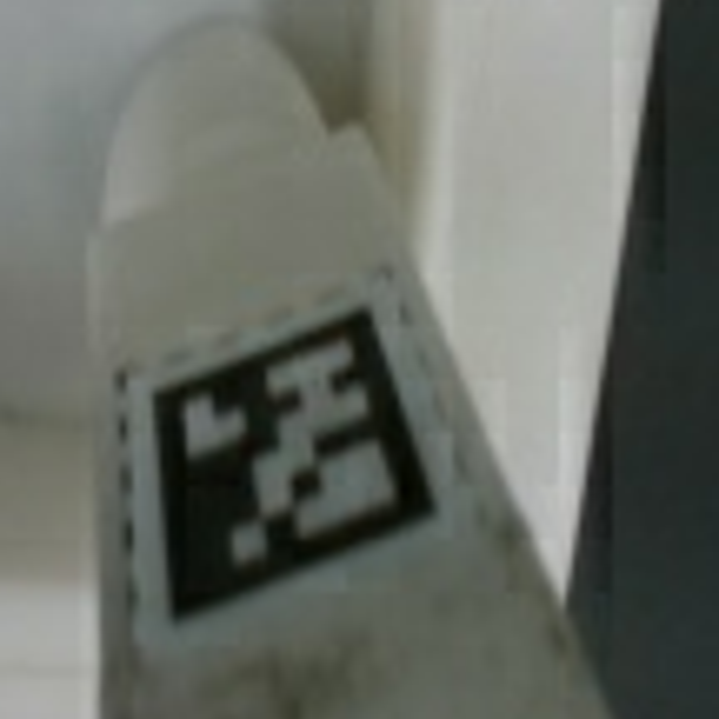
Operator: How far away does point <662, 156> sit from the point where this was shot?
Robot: 0.166 metres
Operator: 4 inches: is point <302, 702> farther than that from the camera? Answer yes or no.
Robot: no
